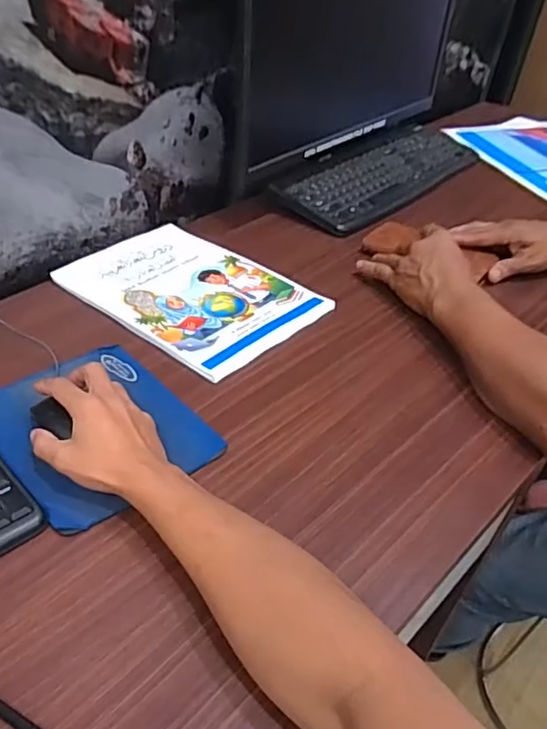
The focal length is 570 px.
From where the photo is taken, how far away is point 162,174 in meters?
0.88

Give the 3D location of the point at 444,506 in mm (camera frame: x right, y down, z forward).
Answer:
(148, 126, 494)

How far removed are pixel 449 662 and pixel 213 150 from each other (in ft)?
3.54

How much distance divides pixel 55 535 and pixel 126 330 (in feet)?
0.95

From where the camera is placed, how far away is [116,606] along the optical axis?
390 mm

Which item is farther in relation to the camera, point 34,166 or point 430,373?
point 34,166

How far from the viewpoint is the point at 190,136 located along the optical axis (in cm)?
89.8

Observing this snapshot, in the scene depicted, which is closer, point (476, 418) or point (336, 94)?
point (476, 418)

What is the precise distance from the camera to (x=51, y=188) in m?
0.75

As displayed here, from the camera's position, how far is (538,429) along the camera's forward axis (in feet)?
1.78

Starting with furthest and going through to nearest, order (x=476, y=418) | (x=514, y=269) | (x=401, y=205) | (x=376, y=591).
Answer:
(x=401, y=205), (x=514, y=269), (x=476, y=418), (x=376, y=591)

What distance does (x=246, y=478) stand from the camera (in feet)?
1.63

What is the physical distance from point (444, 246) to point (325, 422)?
0.28 meters

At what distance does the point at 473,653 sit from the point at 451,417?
2.705 feet

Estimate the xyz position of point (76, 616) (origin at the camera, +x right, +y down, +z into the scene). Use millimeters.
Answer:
(-144, 184, 382)

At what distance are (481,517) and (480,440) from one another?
3.68 inches

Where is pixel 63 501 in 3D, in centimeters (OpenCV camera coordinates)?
(-17.6, 11.6, 45.3)

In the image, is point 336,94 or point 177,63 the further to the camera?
point 336,94

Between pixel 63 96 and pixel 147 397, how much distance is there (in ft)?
1.28

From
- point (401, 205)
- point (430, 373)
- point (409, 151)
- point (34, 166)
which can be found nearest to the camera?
point (430, 373)

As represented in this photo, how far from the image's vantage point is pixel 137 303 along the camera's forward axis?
0.71 metres

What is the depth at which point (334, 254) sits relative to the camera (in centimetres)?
86.0

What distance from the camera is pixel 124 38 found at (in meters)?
0.76
